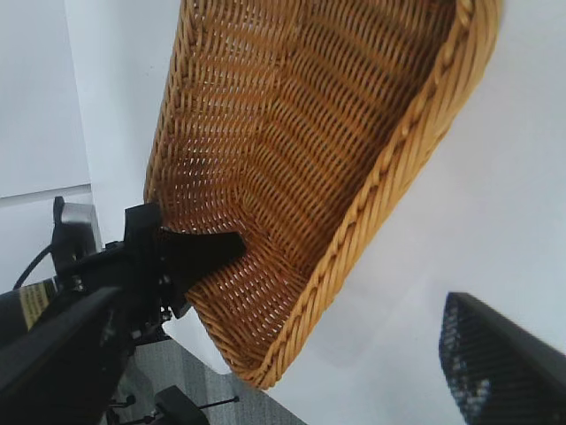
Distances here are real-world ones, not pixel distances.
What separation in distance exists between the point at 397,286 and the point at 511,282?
77mm

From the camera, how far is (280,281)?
35.0 cm

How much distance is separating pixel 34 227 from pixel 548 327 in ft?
2.508

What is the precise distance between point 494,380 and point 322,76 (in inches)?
9.92

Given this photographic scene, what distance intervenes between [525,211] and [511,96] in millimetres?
59

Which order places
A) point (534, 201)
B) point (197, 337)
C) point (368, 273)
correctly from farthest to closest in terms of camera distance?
point (197, 337)
point (368, 273)
point (534, 201)

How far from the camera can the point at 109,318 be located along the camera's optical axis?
0.107 meters

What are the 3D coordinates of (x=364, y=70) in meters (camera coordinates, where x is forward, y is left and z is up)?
(0.285, -0.044, 0.087)

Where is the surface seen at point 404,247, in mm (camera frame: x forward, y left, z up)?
(296, -72, -27)

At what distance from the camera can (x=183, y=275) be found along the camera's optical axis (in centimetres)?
32.4

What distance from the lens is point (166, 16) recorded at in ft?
1.542

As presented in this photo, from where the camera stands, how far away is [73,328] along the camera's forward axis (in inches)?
3.61

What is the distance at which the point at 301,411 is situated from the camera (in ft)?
1.388

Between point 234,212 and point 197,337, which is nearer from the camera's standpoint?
point 234,212

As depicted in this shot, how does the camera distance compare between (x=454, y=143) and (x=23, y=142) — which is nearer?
(x=454, y=143)

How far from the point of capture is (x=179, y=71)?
307mm

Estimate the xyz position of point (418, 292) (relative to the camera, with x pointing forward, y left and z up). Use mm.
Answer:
(295, -81, -56)

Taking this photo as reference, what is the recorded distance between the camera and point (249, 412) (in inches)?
74.58

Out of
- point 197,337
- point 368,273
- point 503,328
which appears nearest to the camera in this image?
point 503,328

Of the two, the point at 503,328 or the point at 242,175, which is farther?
the point at 242,175

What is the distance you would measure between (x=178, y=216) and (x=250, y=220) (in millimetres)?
63

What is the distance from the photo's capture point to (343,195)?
31.8cm

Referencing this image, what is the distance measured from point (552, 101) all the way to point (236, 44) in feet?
0.667
